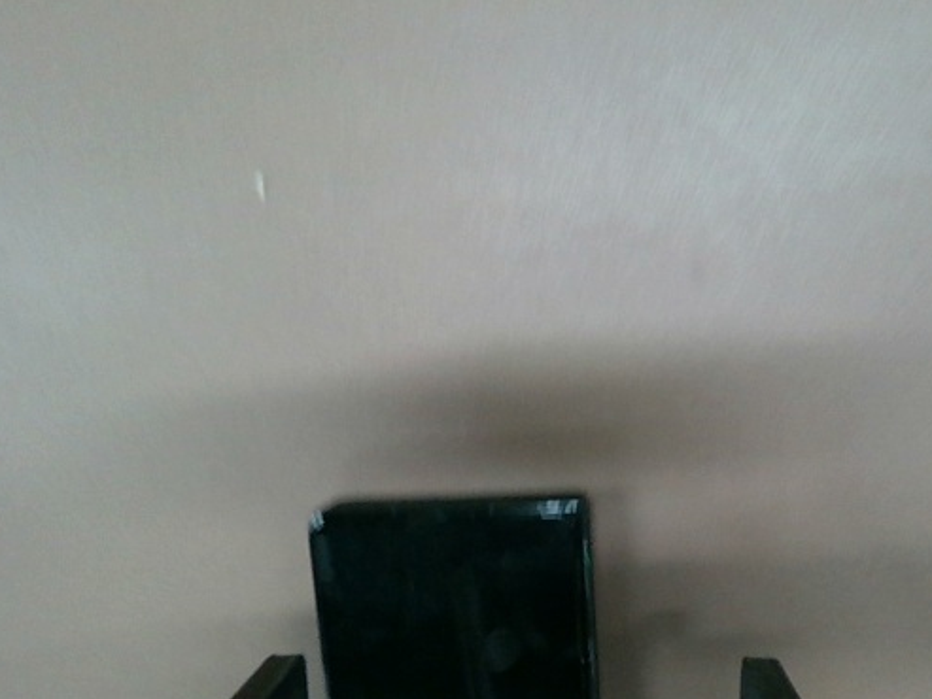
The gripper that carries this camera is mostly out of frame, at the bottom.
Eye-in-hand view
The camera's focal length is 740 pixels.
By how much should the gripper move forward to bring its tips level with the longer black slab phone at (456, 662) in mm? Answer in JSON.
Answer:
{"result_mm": 13}
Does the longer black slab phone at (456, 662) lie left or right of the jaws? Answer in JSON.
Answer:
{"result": "left"}
